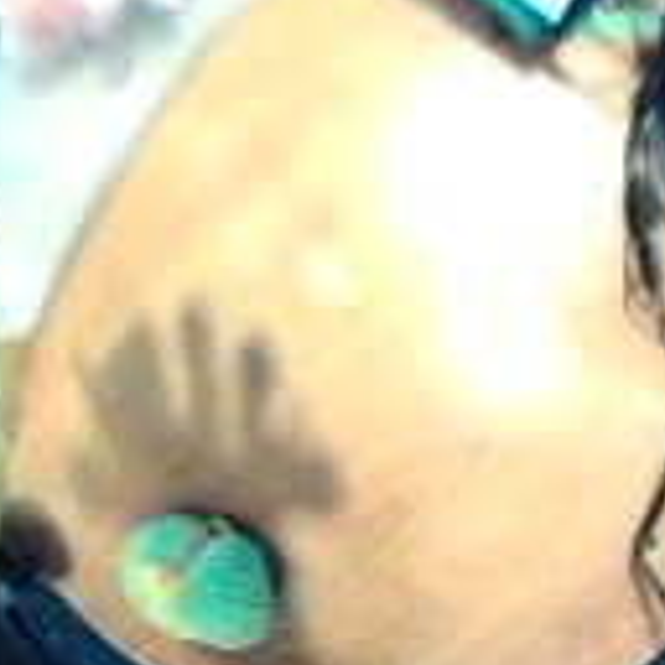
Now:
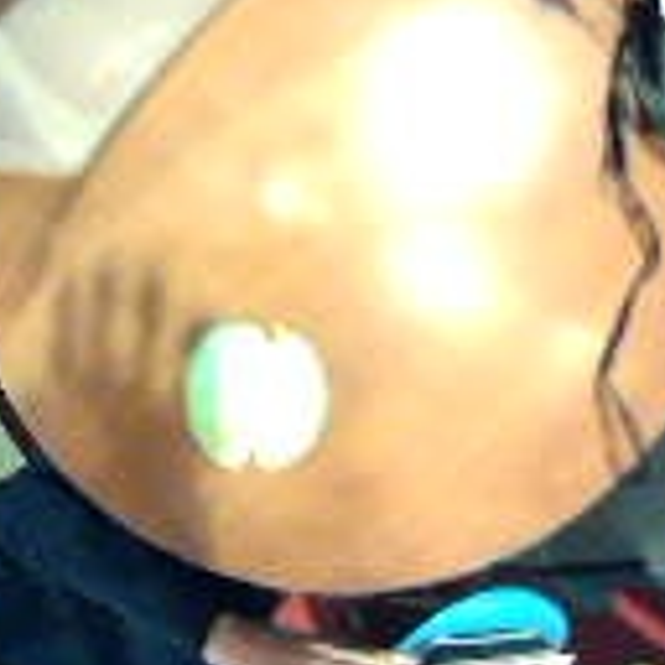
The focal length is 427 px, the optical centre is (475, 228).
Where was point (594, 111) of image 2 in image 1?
[613, 215]
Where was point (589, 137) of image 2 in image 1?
[609, 255]
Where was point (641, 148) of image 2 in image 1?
out of view
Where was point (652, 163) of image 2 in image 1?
out of view
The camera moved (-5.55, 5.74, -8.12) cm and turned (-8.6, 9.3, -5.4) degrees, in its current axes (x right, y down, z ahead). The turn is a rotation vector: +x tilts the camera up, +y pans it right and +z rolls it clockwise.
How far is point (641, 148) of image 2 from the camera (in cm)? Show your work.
In image 1: out of view, so can't triangulate
Depth by eye ≈ 35.8 cm
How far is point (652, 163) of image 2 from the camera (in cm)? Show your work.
In image 1: out of view, so can't triangulate
Depth by eye ≈ 36.3 cm
